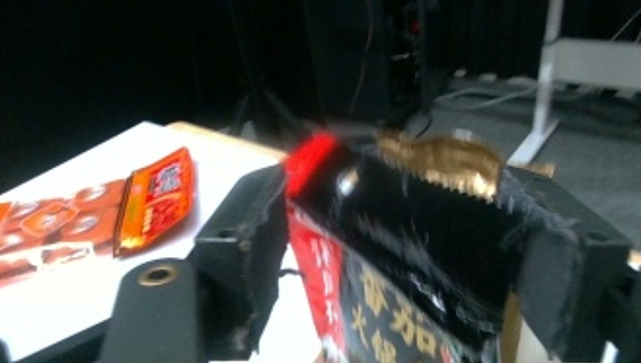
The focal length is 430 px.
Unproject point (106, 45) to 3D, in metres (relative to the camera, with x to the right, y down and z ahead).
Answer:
(-0.650, -0.413, 1.327)

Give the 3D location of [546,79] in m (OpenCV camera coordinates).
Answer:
(0.818, -0.370, 1.474)

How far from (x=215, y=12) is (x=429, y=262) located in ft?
5.498

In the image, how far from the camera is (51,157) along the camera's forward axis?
1285 mm

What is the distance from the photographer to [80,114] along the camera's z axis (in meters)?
1.322

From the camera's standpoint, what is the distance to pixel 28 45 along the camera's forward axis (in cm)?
116.8

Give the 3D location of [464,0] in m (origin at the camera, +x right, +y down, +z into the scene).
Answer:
(0.694, -0.866, 1.982)

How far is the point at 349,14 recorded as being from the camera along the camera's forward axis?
4.891 ft

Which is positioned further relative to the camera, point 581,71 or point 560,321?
point 581,71

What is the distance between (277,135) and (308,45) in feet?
1.439

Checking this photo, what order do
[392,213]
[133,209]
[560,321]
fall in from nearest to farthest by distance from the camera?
[560,321] < [392,213] < [133,209]

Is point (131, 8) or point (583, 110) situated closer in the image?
point (131, 8)

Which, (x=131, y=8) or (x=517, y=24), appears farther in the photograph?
(x=517, y=24)

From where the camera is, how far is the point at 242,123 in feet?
5.709

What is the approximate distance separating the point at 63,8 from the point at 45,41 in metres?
0.105

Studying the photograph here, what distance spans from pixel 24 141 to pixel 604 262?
4.730 feet

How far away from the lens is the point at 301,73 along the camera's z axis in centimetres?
163.1

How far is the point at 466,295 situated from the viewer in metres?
0.087

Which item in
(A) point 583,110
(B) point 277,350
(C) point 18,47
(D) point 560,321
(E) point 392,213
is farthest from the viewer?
(A) point 583,110

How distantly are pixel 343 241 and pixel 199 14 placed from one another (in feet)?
5.332

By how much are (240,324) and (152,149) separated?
0.649 metres

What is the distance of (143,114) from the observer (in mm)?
1491

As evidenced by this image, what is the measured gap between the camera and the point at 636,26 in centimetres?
146.9
